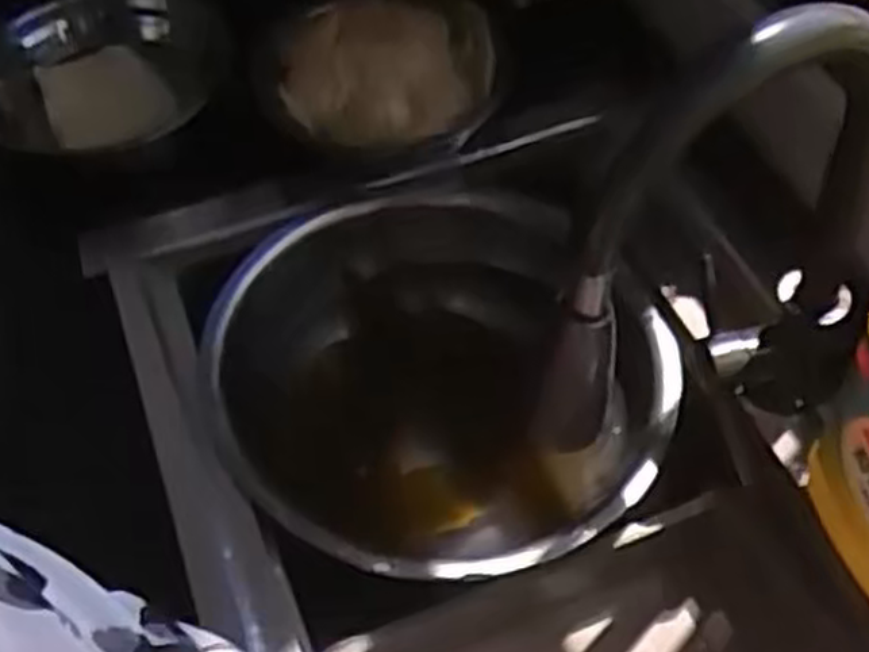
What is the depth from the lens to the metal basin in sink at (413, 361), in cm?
83.5
